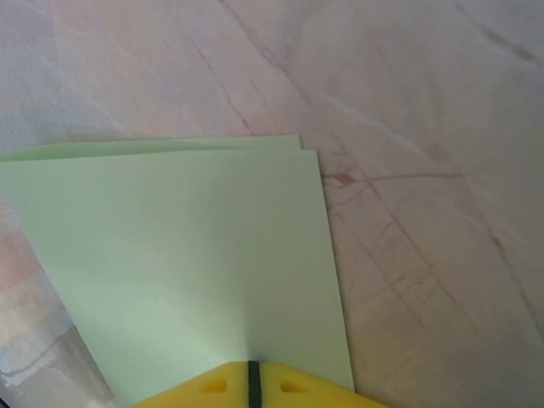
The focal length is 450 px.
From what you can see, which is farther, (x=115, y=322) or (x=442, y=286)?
(x=115, y=322)

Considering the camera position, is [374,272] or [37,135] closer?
[374,272]

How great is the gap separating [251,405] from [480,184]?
47 millimetres

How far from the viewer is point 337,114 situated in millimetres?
55

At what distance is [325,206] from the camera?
0.204 ft

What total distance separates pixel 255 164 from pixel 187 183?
1.6cm

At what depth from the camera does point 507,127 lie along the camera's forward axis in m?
0.045

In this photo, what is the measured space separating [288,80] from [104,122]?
4.6 cm

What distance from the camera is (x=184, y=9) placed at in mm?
62

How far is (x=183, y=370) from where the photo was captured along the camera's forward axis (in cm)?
11.0

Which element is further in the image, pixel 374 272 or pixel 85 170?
pixel 85 170

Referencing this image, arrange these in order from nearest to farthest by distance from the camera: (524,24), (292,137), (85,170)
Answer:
(524,24)
(292,137)
(85,170)

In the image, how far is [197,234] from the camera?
80mm

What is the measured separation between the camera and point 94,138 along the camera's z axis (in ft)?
0.300

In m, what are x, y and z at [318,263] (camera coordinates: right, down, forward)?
(0.007, 0.009, 0.067)

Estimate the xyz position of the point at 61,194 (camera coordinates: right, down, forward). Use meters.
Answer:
(-0.049, -0.002, 0.101)

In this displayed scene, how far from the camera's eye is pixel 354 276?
2.55 inches

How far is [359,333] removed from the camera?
0.228 feet

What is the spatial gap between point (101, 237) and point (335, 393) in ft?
0.201

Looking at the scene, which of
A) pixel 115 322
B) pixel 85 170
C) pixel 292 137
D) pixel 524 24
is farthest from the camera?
pixel 115 322

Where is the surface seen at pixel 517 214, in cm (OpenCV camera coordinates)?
(2.6, 0.1, 4.7)

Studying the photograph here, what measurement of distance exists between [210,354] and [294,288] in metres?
0.037
